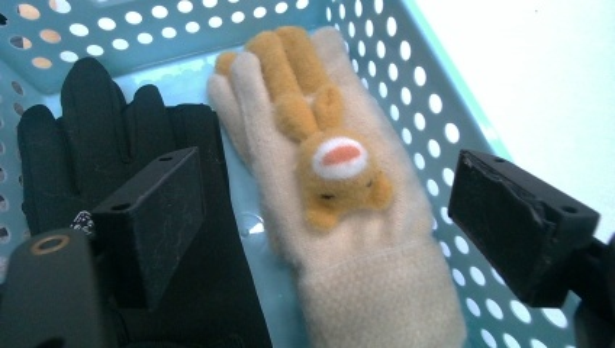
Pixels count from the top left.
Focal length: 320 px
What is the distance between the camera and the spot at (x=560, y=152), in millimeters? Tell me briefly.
The depth of the spot at (x=560, y=152) is 216 millimeters.
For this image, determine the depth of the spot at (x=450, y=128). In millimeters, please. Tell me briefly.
The z-distance from the camera to the spot at (x=450, y=128) is 134 millimeters.
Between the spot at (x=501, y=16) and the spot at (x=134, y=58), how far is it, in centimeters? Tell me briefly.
The distance from the spot at (x=134, y=58) to the spot at (x=501, y=16) is 28.0 centimeters.
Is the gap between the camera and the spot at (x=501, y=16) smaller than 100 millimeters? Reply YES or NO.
NO
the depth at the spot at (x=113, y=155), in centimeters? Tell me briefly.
The spot at (x=113, y=155) is at a depth of 15.5 centimeters.
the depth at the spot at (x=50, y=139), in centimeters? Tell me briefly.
The range from the camera to the spot at (x=50, y=139) is 15.5 centimeters.
